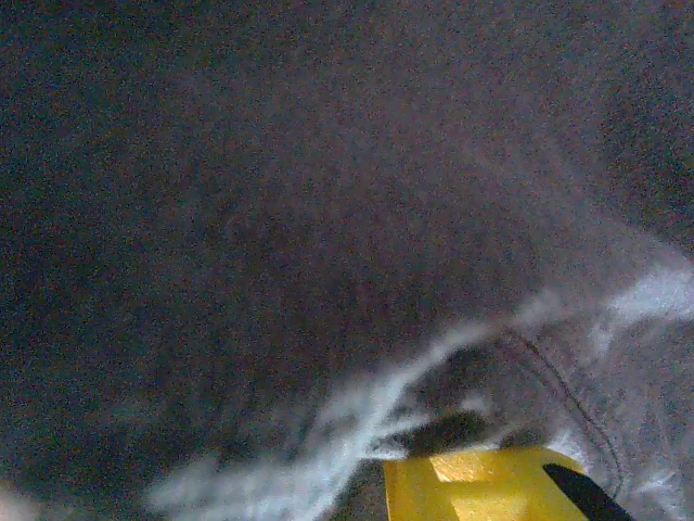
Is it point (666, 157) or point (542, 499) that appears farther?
point (666, 157)

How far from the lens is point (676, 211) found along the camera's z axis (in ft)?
0.326

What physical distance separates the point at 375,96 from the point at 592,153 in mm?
54

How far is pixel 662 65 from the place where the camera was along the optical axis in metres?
0.089

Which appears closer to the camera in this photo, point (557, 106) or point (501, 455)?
point (501, 455)

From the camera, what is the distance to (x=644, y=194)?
0.099m

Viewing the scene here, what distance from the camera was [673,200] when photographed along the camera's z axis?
99 mm

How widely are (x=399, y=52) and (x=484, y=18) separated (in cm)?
1.8

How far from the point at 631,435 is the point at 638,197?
0.205 feet

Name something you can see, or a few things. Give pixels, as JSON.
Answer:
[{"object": "t-shirt", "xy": [272, 195]}]

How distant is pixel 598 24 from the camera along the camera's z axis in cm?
8.4

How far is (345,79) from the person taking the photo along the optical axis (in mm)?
75

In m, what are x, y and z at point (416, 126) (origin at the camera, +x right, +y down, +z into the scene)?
(0.015, -0.026, 0.082)

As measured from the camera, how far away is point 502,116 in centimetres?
8.7

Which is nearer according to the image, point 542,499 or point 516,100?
point 542,499

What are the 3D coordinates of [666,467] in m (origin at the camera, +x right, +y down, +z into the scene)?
(0.092, 0.058, 0.119)

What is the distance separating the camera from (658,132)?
0.311ft
